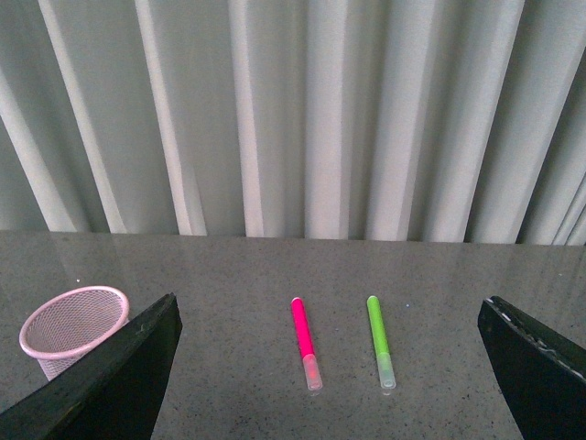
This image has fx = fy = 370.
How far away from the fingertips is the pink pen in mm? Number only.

373

